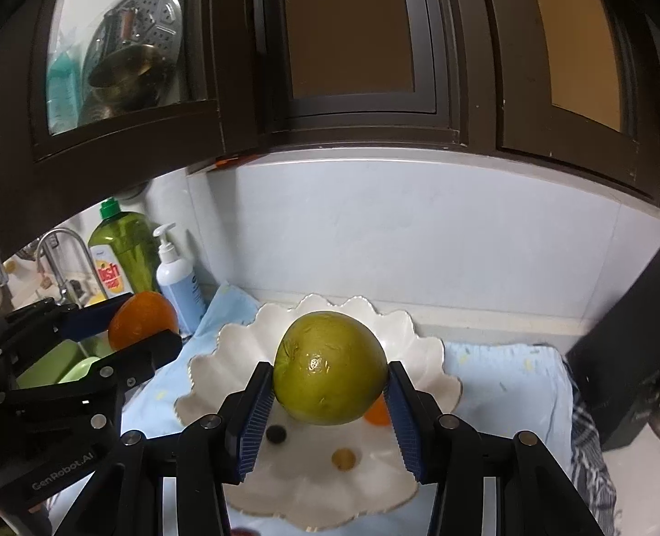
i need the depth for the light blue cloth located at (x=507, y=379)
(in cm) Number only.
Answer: 27.7
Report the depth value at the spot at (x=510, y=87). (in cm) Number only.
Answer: 24.2
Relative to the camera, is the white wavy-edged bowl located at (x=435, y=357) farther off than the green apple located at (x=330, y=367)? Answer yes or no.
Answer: Yes
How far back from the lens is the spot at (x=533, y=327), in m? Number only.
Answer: 0.311
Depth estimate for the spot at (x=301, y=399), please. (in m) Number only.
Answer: 0.092
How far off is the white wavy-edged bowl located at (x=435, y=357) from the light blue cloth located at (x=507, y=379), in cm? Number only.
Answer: 11.7
